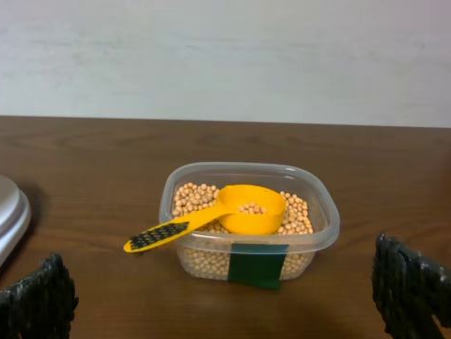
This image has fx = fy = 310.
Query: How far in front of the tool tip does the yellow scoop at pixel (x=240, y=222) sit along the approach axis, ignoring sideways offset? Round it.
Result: The yellow scoop at pixel (x=240, y=222) is 15 cm ahead.
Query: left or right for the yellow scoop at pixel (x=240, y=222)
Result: My answer: right.
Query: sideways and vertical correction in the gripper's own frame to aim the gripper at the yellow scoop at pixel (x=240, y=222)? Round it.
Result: The alignment correction needed for the yellow scoop at pixel (x=240, y=222) in the gripper's own frame is 2 cm to the right and 8 cm down.
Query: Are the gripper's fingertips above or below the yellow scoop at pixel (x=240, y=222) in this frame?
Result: The gripper's fingertips appear below the yellow scoop at pixel (x=240, y=222) in the frame.
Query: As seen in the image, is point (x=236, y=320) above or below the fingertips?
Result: Point (x=236, y=320) appears below the fingertips in the image.
